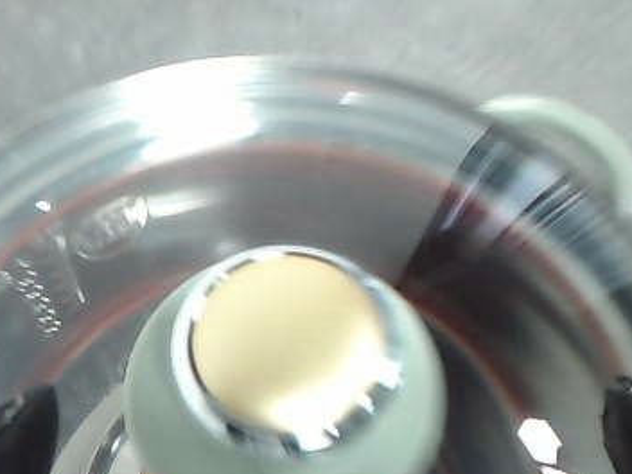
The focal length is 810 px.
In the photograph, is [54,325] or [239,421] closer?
[239,421]

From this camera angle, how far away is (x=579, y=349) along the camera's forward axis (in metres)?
0.266

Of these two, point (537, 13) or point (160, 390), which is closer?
point (160, 390)

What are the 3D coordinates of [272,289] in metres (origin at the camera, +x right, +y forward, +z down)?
(-0.010, 0.176, 0.011)

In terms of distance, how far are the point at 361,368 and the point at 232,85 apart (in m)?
0.138

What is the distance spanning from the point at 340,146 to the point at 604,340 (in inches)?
4.27

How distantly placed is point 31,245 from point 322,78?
10.9 cm

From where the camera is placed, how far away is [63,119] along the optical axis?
0.261 meters

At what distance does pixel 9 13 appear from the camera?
47.3 centimetres

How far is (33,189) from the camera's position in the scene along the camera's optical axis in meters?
0.252

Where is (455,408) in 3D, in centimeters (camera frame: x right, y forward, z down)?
(5.5, 31.8, 6.7)

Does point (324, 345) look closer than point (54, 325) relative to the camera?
Yes

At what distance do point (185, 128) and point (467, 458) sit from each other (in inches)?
6.43

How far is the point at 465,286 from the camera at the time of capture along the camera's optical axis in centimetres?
29.7

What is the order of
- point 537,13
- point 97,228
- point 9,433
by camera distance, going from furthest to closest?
point 537,13 → point 97,228 → point 9,433

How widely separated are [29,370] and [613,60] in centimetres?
36.9

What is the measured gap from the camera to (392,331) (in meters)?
0.177

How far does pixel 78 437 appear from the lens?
0.986ft

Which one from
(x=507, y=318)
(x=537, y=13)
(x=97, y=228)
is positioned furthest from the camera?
(x=537, y=13)

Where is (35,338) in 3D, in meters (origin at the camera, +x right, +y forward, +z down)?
(-0.089, 0.261, 0.032)

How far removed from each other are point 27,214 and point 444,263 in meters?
0.143

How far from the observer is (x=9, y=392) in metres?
0.256

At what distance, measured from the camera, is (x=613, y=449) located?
0.444ft
